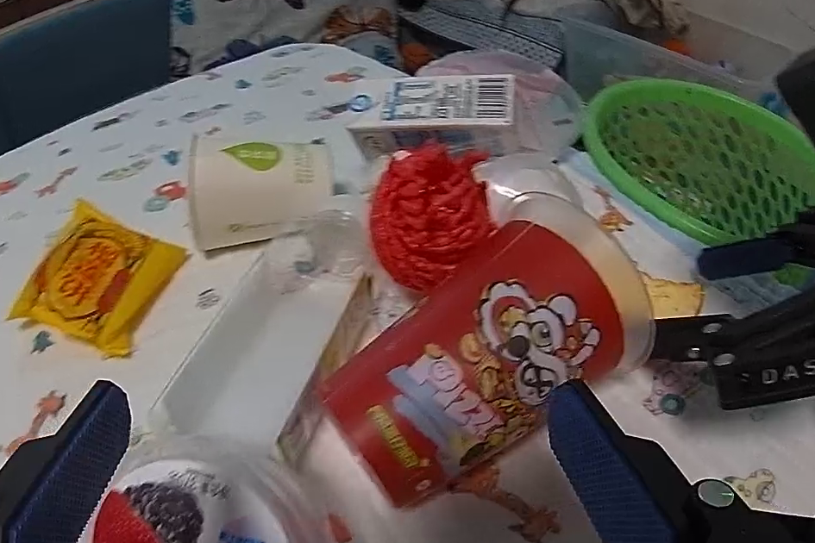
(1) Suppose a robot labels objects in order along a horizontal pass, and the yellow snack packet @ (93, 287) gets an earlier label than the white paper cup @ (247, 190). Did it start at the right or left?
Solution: left
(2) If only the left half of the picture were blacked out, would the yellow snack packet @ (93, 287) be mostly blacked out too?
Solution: yes
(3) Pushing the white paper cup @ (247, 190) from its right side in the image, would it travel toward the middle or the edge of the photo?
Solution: the edge
